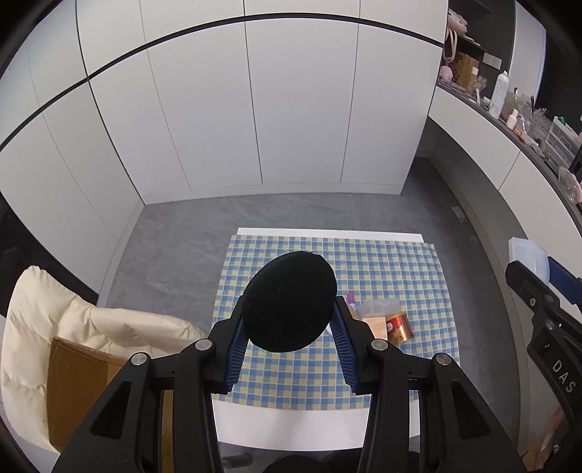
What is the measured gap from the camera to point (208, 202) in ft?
4.397

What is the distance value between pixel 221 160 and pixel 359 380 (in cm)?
125.7

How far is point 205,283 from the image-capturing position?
1.014m

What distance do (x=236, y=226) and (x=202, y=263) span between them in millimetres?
282

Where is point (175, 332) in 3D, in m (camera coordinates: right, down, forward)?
(-0.235, 0.175, 0.394)

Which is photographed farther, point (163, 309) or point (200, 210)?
point (200, 210)

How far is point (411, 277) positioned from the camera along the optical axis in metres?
0.513

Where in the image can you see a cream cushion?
(73,324)

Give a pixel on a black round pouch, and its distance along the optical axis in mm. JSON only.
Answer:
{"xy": [289, 302], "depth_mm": 100}

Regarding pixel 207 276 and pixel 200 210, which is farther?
pixel 200 210

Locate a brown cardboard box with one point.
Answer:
[78,386]

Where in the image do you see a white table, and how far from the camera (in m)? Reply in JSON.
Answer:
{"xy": [291, 422], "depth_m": 0.336}

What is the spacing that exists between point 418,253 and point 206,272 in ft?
3.032

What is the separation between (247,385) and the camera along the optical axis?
1.252 ft

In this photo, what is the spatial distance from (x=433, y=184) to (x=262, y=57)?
149.0cm

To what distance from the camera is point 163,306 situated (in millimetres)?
936

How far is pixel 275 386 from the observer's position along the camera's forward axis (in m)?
0.381

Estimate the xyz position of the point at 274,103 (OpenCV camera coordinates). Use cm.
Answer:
(-7.1, -66.3, 88.3)

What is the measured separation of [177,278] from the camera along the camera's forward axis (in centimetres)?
102.9

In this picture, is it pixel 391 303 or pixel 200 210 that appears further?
pixel 200 210

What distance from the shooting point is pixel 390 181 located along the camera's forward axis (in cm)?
126.5
